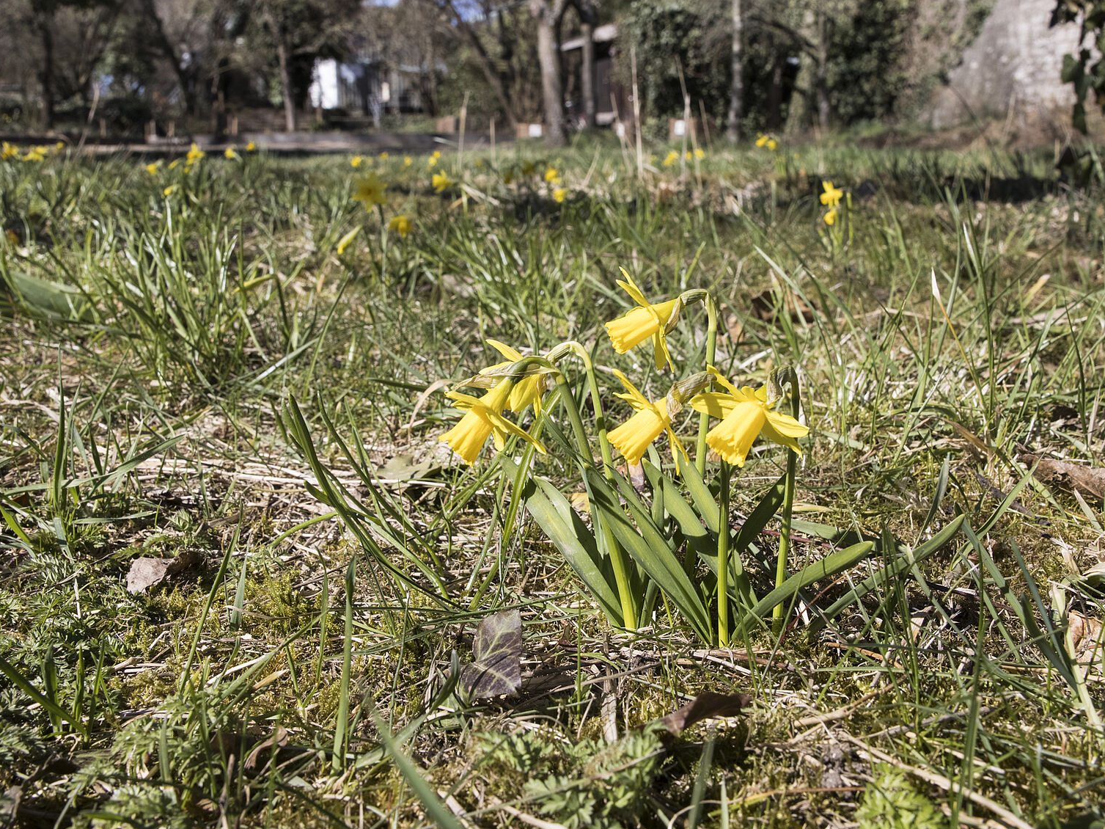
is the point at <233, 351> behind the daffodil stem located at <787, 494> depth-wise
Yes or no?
yes
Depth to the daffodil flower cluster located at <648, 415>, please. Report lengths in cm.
around 50.7 centimetres
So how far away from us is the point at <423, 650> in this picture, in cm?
around 55.0 centimetres
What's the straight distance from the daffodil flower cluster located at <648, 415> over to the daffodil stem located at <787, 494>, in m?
around 0.081 metres
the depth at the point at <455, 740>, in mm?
around 522 millimetres
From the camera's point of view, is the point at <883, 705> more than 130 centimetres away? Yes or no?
no
